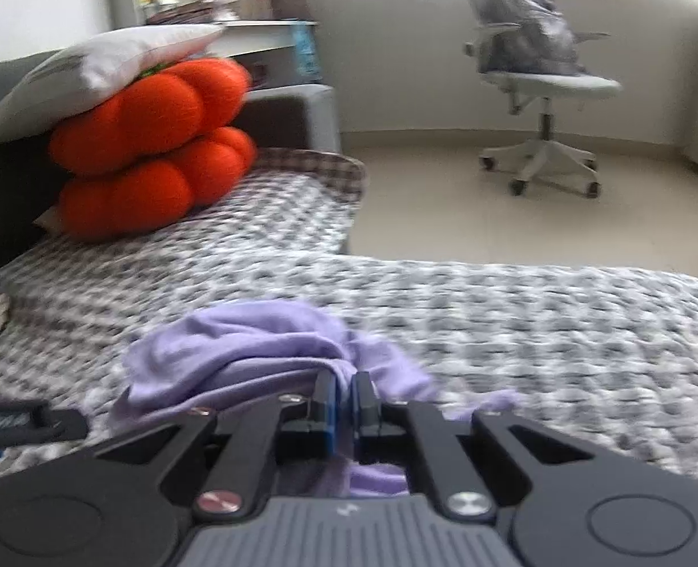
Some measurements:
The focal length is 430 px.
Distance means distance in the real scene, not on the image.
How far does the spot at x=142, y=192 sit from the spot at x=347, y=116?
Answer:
189.7 cm
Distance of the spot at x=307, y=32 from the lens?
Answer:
172.0 cm
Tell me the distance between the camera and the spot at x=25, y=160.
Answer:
62.7 cm
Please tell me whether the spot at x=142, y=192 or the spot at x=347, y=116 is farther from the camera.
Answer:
The spot at x=347, y=116
